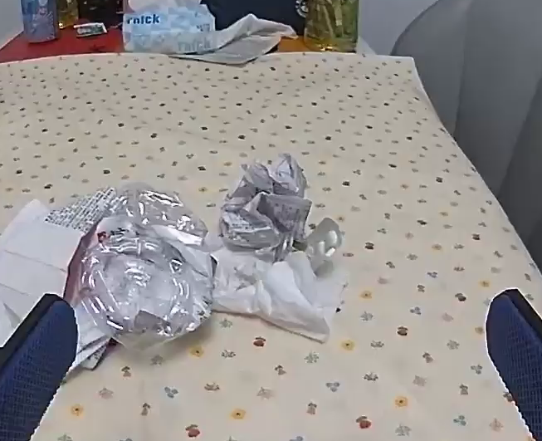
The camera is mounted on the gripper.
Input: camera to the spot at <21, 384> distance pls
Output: approx. 3.4 in
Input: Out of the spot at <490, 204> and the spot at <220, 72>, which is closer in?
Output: the spot at <490, 204>
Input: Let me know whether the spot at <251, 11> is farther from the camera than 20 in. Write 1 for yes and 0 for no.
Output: 1
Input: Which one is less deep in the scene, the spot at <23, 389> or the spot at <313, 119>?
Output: the spot at <23, 389>
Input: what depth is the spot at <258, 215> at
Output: approx. 13.2 in
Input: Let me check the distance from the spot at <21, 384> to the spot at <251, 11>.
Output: approx. 31.5 in
